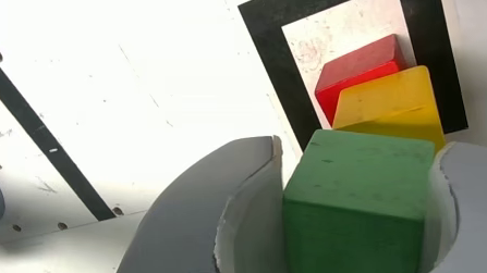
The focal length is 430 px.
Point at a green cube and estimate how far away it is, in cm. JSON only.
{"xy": [355, 194], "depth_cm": 11.5}
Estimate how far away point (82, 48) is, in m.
0.259
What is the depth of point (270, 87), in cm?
24.9
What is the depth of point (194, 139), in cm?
28.1
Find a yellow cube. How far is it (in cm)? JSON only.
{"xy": [391, 104], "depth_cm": 16.6}
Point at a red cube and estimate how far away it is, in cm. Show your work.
Position in the image: (377, 60)
Endpoints: (318, 102), (397, 42)
Size in pixels = sqrt((397 - 318)^2 + (102 - 42)^2) = 99 px
True size ≈ 4.8 cm
Depth = focal length * true size / size in pixels = 430 * 4.8 / 99 = 20.8 cm
